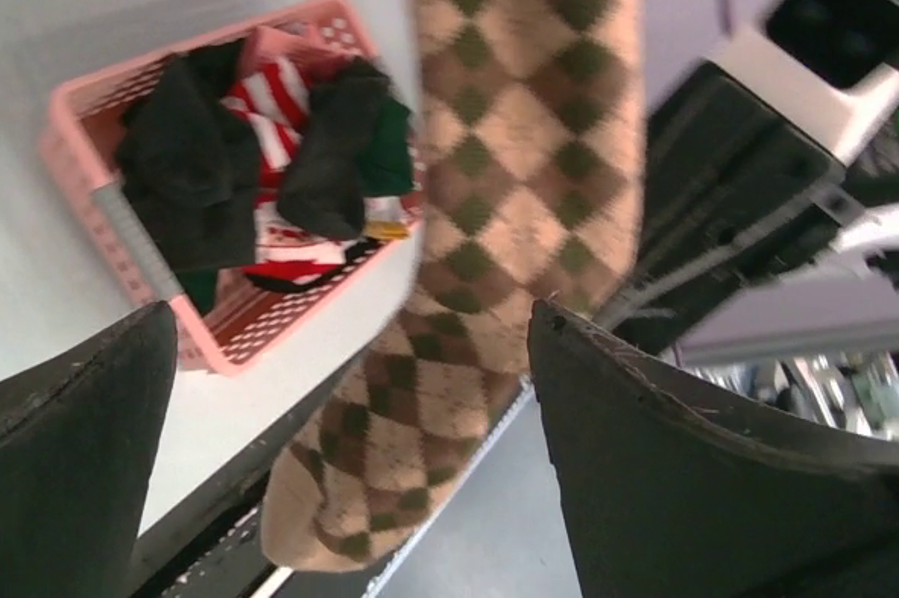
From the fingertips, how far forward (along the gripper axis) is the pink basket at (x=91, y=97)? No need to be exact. 0.26 m more.
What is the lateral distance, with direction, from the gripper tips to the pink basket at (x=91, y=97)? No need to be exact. 0.17 m left, approximately.
